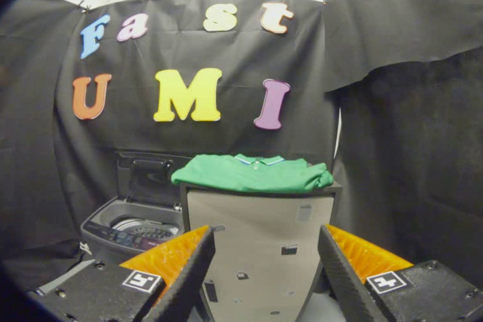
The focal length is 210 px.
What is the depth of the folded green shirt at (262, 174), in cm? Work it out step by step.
Actual size ≈ 39.0 cm
Edge pixels: (177, 169), (333, 179)
Size in the image = √((333 - 177)² + (179 - 169)²) = 156 px
Depth = focal length · actual size / size in the image = 210 · 39.0 / 156 = 52.5 cm
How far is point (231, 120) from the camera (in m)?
1.075
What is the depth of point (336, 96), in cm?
106.3
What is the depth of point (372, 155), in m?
0.811
